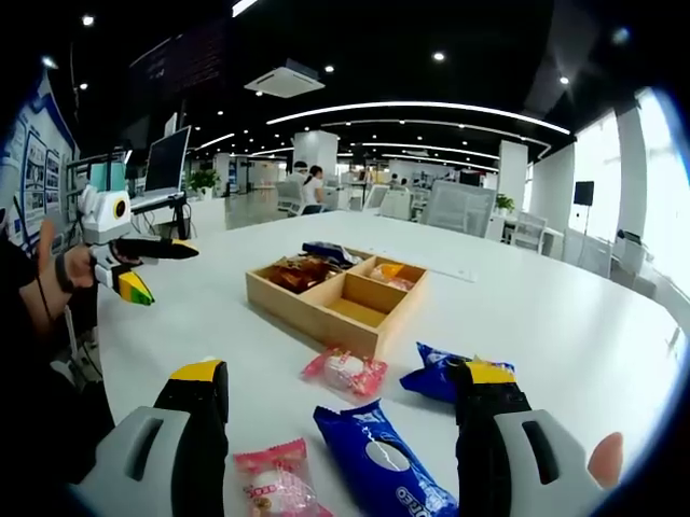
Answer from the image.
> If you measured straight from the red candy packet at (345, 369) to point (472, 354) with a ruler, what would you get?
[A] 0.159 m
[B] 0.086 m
A
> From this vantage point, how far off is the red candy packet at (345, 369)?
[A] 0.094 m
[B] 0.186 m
B
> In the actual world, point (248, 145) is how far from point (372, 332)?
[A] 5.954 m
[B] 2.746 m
A
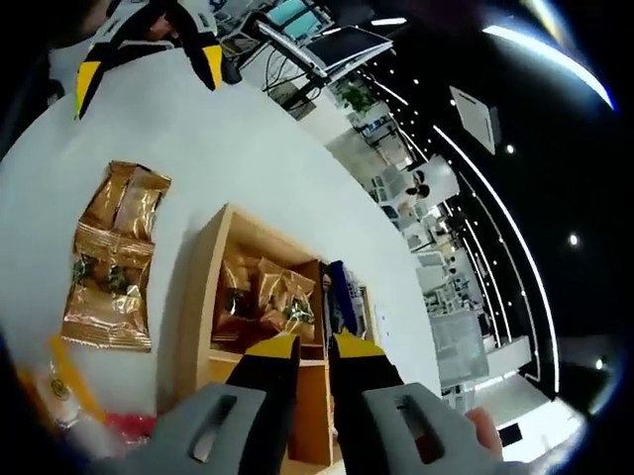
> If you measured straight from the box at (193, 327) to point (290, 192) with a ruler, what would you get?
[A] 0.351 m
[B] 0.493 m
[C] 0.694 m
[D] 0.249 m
D
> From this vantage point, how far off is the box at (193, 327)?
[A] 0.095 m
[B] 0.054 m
A
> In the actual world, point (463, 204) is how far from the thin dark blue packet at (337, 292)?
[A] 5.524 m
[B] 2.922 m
A
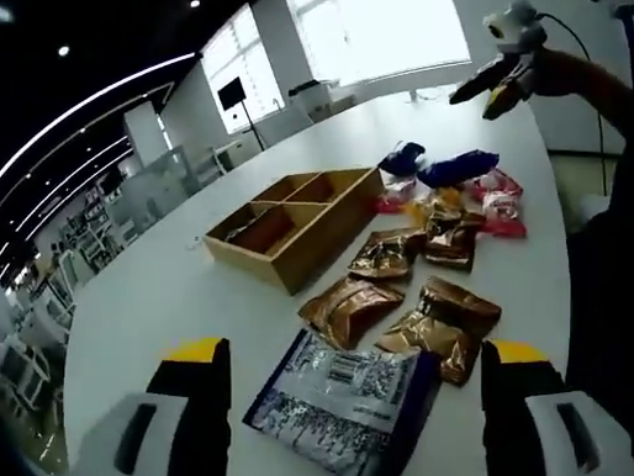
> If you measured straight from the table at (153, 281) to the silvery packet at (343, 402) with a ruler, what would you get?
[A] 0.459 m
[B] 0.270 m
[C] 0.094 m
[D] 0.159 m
A
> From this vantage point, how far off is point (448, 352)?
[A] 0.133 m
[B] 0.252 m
A
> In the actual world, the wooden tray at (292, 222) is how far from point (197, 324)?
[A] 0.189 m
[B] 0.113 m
A
